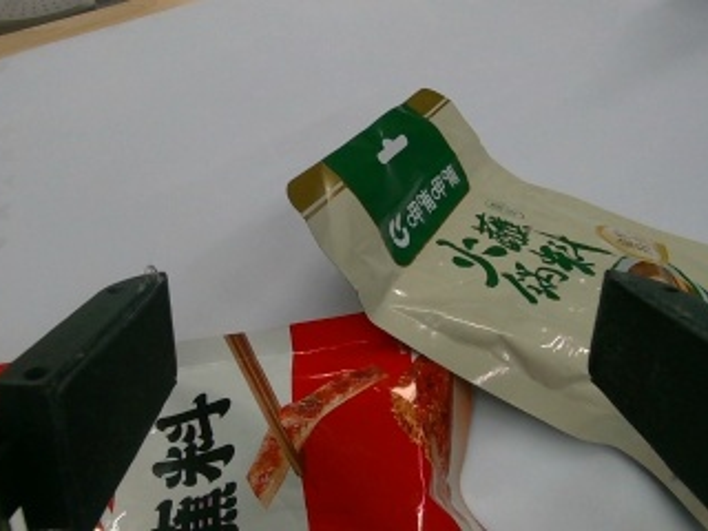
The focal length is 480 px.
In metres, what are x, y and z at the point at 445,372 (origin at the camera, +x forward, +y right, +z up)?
(0.152, 0.029, -0.034)

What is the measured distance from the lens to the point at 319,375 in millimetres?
153

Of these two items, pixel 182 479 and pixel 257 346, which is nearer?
pixel 182 479

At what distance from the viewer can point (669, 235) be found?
0.217 m

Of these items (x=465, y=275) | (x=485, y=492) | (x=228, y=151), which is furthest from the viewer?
(x=228, y=151)

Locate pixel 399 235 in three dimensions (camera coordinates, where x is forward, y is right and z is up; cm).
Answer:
(18.0, 1.7, 1.1)

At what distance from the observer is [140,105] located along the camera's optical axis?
0.281 meters

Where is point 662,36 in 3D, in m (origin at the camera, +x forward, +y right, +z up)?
(0.337, 0.211, 0.157)

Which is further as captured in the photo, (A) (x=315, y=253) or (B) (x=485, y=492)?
(A) (x=315, y=253)

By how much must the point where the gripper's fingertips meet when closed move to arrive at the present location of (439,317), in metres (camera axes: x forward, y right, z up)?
(0.047, 0.024, -0.010)

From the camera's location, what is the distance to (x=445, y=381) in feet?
0.494

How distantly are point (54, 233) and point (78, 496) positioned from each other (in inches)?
7.46

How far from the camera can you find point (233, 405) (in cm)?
15.1

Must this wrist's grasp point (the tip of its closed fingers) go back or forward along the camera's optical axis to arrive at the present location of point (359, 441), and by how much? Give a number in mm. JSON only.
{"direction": "forward", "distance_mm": 20}

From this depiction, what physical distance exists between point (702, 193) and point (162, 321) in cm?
25.6

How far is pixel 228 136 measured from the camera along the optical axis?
26.3 cm

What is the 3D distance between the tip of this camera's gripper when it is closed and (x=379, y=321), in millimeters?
43

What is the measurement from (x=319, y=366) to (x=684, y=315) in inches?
4.06

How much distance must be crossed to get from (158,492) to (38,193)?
6.75 inches

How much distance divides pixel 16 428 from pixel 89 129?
0.831 feet

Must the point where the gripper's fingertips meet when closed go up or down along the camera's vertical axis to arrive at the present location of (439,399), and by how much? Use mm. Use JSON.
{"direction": "down", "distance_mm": 32}

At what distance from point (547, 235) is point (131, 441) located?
6.89 inches

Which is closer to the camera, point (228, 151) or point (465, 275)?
point (465, 275)

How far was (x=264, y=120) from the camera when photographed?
272mm

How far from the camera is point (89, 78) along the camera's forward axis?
0.984 feet

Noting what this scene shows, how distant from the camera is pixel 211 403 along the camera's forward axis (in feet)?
0.502

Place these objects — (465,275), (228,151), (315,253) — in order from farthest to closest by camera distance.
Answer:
(228,151), (315,253), (465,275)
